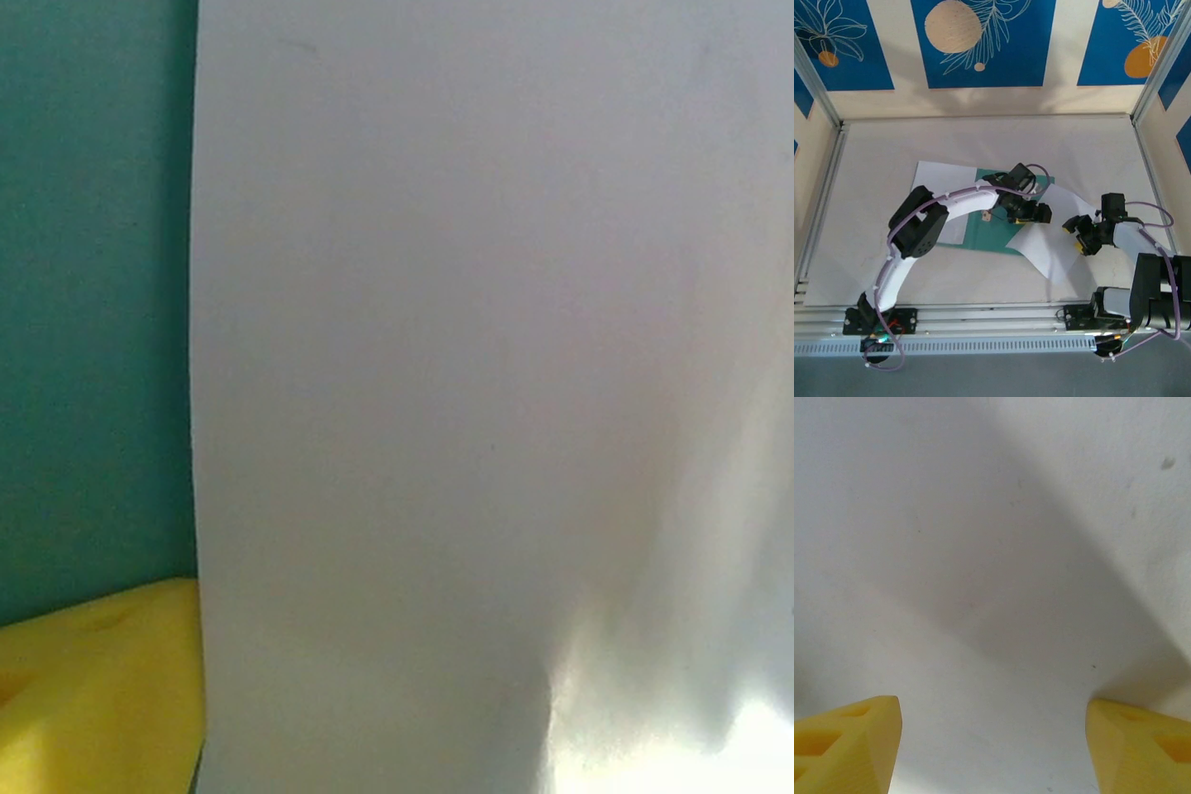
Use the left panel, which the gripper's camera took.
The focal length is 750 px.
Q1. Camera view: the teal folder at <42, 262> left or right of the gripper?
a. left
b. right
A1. a

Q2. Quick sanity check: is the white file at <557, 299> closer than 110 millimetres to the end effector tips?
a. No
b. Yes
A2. b

